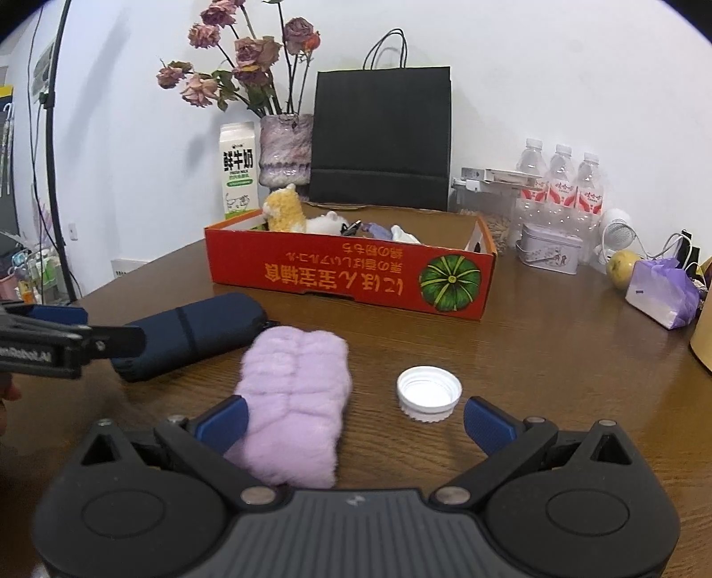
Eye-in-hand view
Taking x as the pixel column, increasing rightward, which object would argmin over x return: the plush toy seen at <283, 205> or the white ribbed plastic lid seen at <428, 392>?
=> The plush toy
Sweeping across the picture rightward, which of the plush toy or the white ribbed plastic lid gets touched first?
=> The plush toy
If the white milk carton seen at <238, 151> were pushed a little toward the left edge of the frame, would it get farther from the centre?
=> Yes
